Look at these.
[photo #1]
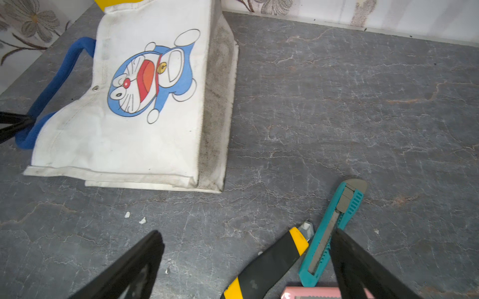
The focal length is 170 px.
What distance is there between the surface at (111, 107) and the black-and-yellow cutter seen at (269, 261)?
318 millimeters
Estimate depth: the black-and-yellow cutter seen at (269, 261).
226 millimeters
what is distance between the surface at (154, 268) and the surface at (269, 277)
179 millimeters
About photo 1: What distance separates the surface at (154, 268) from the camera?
92 millimeters
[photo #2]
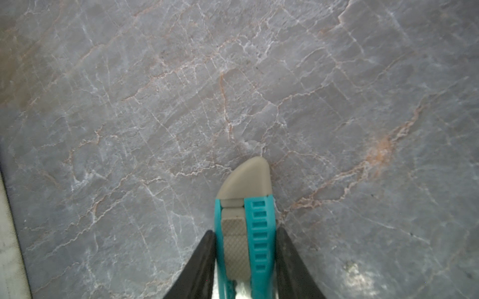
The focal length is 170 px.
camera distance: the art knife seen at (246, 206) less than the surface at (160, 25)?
yes
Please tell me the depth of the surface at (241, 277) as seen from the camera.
81 millimeters
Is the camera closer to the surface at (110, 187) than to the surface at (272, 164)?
no
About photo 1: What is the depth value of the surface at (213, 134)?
260 millimeters
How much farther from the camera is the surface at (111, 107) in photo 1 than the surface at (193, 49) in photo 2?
146 millimeters
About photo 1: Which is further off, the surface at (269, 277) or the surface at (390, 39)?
the surface at (390, 39)
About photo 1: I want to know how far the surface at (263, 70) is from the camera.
364 millimeters
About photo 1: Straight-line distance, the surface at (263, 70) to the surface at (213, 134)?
193 millimeters
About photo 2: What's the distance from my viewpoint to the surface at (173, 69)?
120 millimeters
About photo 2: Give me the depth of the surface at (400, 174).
86 millimeters
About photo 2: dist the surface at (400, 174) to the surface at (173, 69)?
149 millimeters
